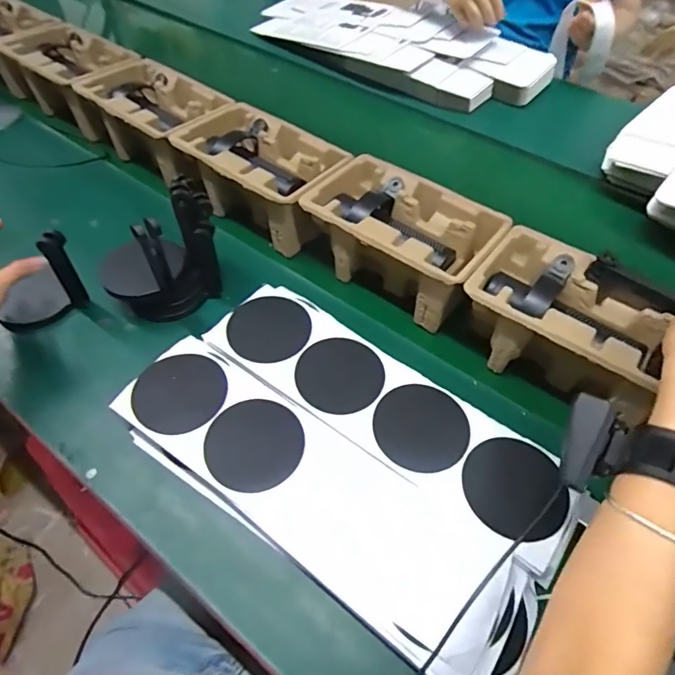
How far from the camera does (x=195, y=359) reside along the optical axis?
0.520 meters

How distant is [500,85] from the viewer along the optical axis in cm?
94.4

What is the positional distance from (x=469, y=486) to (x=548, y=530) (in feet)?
0.243

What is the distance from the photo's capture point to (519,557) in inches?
15.89

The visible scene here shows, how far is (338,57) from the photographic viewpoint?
1.031m

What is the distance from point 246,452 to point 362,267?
0.299 m

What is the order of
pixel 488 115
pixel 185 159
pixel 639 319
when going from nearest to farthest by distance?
pixel 639 319, pixel 185 159, pixel 488 115

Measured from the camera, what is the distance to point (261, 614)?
1.320 feet

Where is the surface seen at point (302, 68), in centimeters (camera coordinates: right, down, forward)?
(-8.0, -62.2, 109.1)

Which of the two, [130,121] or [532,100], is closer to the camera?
[130,121]

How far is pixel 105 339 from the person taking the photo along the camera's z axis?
58.0 cm

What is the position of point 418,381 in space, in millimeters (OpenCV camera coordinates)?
(87, 47, 502)

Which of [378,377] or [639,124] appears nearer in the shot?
[378,377]

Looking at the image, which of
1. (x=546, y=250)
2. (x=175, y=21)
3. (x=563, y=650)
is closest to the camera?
(x=563, y=650)

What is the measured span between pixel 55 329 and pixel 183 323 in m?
0.154

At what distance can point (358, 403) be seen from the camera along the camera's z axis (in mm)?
485

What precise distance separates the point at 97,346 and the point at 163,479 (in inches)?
8.12

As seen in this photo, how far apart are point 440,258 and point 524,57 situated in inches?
27.34

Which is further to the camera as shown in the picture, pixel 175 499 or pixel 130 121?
pixel 130 121

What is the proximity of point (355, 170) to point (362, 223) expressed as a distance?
0.113 m

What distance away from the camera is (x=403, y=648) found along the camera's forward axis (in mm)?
359

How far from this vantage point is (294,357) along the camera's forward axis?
517 millimetres

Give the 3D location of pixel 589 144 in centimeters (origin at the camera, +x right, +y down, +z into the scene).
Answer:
(45.9, -35.1, 85.7)
